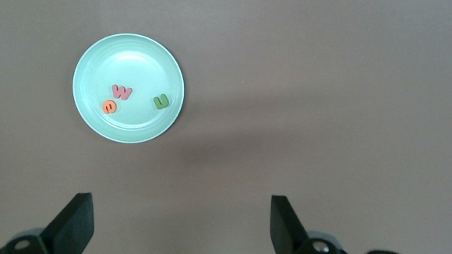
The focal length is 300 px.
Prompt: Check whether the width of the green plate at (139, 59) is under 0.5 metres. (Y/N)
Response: Y

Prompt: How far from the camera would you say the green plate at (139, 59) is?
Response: From the lens, the green plate at (139, 59) is about 22 inches away.

